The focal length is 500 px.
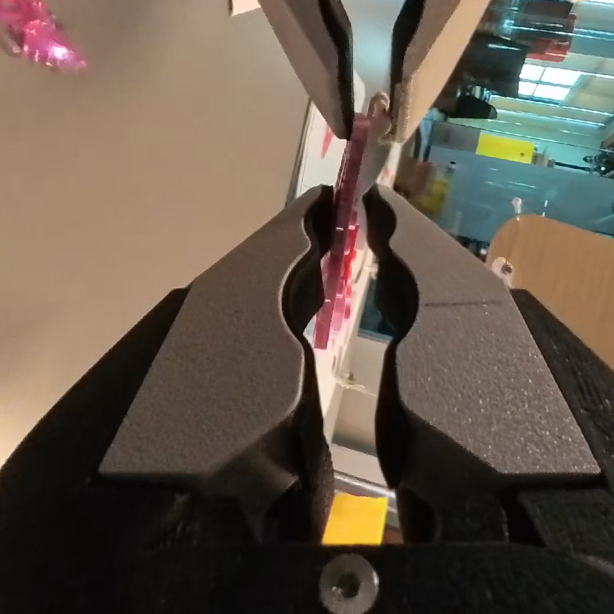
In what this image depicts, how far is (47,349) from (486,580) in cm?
14.7

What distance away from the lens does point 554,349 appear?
81 mm

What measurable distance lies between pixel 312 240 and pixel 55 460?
6.0 centimetres

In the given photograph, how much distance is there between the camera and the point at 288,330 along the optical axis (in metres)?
0.088

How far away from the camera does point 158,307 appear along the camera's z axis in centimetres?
9.6

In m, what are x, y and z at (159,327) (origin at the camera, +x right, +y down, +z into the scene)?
(-0.025, 0.002, 0.091)

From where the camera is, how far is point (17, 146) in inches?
5.06

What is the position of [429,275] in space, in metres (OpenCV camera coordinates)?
(0.025, -0.007, 0.098)

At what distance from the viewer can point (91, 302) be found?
0.174m

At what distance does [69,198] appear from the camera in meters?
0.151

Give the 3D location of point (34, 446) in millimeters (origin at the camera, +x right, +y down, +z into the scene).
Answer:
(-36, 17, 75)

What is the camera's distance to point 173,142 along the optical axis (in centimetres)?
18.8

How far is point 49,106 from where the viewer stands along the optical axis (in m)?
0.133

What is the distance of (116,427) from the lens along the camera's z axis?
0.076 metres
